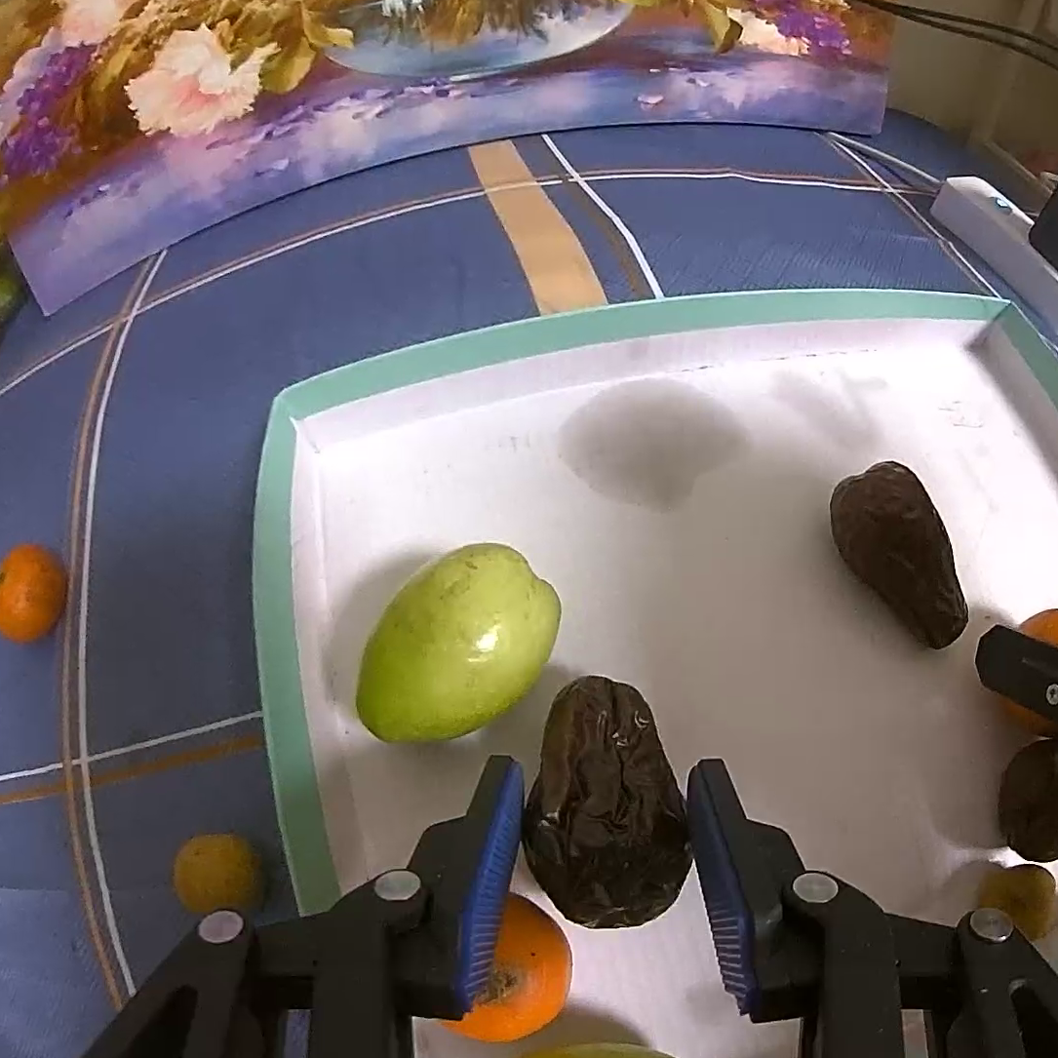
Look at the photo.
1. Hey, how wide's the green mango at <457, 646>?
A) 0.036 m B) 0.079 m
A
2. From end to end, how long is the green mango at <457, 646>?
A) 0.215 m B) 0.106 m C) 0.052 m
C
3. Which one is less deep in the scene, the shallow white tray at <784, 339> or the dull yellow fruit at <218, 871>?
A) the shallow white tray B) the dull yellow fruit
B
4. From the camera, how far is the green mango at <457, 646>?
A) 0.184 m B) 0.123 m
B
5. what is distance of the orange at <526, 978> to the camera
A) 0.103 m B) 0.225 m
A
